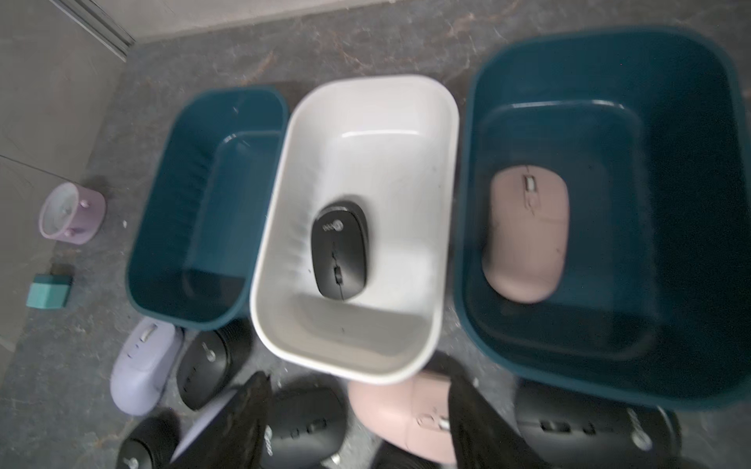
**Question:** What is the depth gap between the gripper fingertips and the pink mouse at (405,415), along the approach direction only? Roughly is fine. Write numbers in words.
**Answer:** six centimetres

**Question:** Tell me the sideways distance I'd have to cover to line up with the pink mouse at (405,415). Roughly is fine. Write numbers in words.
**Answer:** three centimetres to the right

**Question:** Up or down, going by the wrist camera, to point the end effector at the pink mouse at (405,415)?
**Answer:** down

